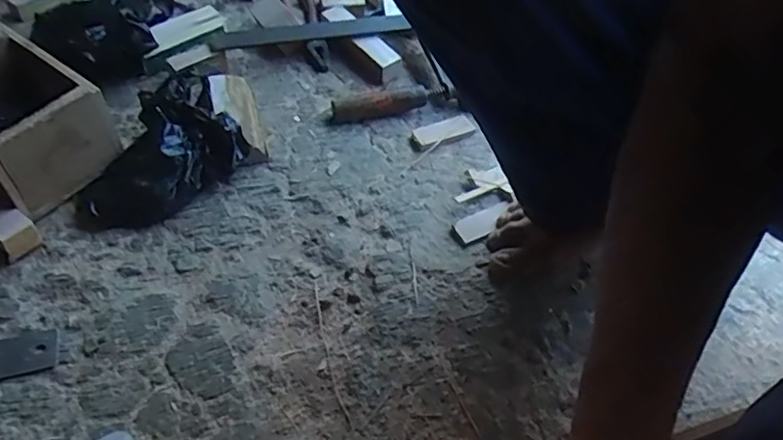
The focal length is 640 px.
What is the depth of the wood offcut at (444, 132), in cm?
77.7
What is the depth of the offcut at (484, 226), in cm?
68.6
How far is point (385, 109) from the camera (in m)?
0.77
